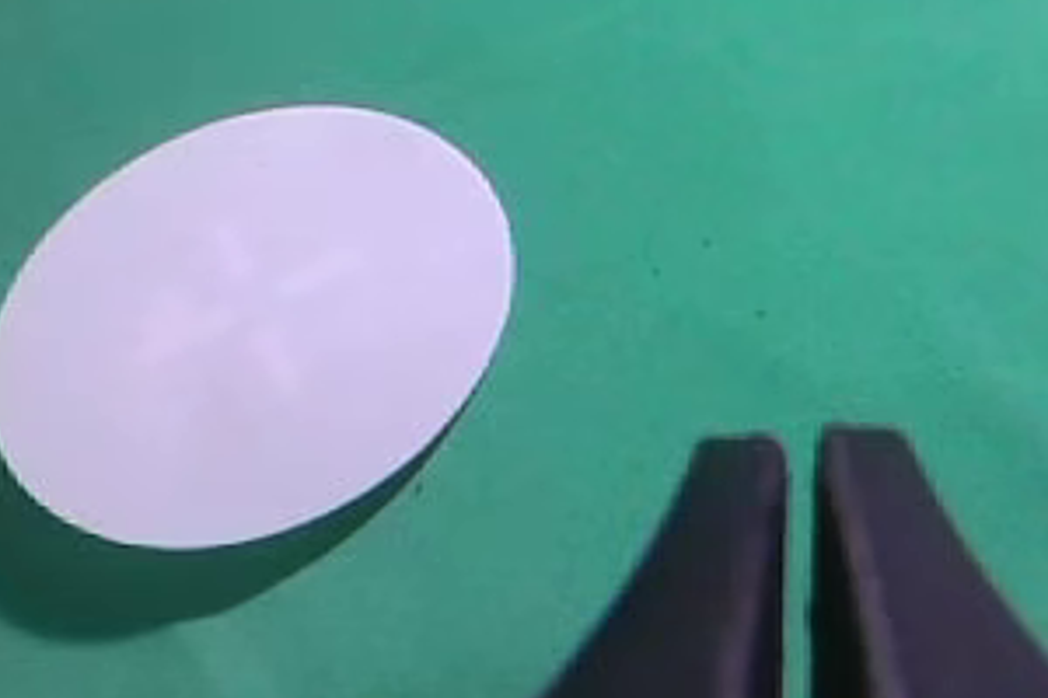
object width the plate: 11.7 cm
